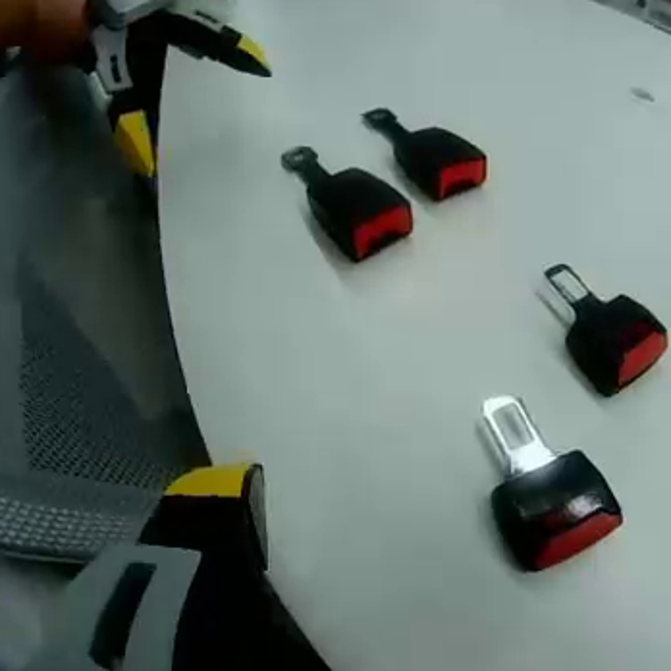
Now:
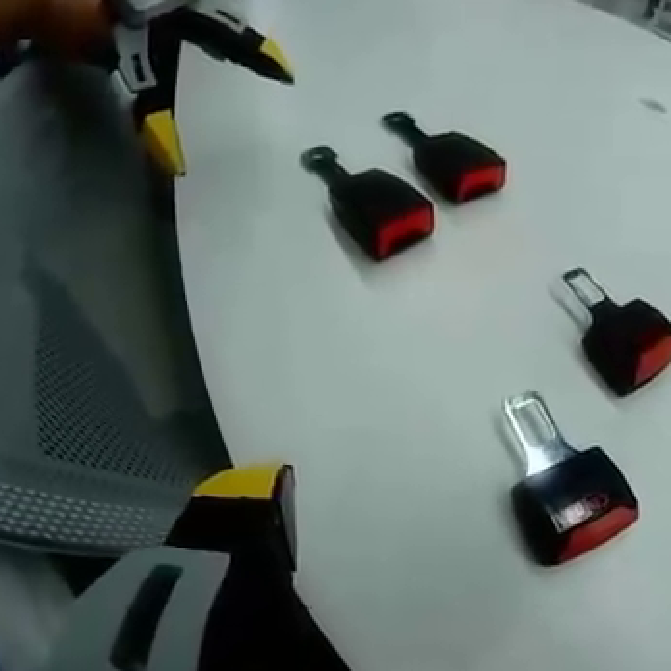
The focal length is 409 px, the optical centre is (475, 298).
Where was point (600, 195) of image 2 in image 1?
[587, 188]
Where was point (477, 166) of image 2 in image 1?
[457, 162]
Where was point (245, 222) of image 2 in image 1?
[226, 224]
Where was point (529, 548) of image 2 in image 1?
[509, 554]
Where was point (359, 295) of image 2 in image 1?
[338, 296]
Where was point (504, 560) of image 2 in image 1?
[485, 566]
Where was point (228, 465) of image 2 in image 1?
[205, 465]
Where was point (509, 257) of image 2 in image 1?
[491, 253]
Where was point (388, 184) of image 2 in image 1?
[366, 183]
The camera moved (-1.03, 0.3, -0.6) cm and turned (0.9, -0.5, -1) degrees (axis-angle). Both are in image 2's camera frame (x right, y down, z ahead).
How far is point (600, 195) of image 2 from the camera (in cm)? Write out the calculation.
In image 1: (587, 188)
Lens distortion: too large to triangulate
Depth by eye: about 37.2 cm
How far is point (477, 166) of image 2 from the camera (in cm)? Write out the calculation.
In image 1: (457, 162)
Lens distortion: small
Without the rotation = (457, 162) rotated by (-0.9, 0.5, 1) degrees = (463, 169)
Parallax in x = 463 - 477 = -14 px
Pixels from centre = 463 - 475 = -12 px
Depth = (focal length * move right - pixels from centre * move ahead) / parallax = (409 * (-1.03) - (-12) * (-0.6)) / (-14) = (-421.27 - 7.2) / (-14) = -428.47 / (-14) = 30.6 cm
